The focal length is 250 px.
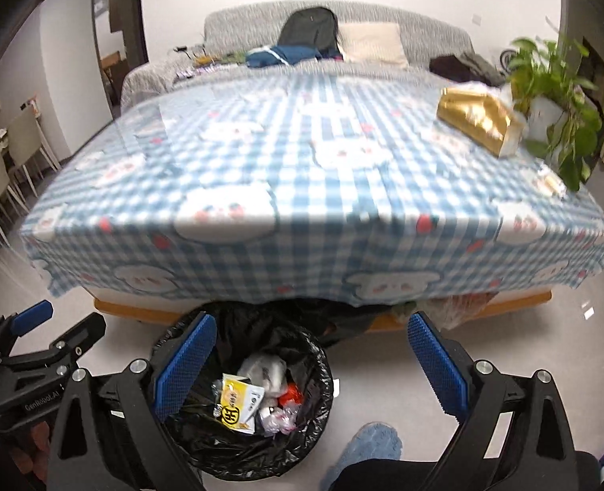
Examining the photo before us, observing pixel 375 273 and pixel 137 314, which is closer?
pixel 375 273

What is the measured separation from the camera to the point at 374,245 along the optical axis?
23.0 cm

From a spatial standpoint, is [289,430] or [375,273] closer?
[375,273]

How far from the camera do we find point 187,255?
24.6 cm

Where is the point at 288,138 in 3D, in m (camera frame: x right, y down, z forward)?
(-0.020, -0.142, 0.303)

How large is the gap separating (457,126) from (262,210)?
1.303 ft

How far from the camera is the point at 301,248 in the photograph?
0.769ft

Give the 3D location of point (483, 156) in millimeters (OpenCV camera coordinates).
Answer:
(286, -144, 295)

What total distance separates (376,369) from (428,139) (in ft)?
1.695

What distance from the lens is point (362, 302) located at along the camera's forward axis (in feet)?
1.065

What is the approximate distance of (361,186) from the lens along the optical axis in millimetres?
231

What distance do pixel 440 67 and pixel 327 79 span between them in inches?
46.72

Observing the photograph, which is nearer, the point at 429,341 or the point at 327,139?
the point at 429,341

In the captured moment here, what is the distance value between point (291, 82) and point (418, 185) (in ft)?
1.577

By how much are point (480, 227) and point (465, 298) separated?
0.249 metres

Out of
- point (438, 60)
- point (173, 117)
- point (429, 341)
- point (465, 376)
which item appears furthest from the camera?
point (438, 60)

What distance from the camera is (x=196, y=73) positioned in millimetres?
1009

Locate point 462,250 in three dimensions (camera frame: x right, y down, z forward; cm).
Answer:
(17.7, 0.5, 23.1)

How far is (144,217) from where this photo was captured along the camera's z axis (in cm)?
21.5

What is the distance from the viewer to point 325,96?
17.09 inches

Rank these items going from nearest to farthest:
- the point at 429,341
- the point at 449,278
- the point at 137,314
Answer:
the point at 429,341, the point at 449,278, the point at 137,314

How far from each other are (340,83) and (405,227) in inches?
19.78

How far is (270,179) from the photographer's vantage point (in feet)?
0.796
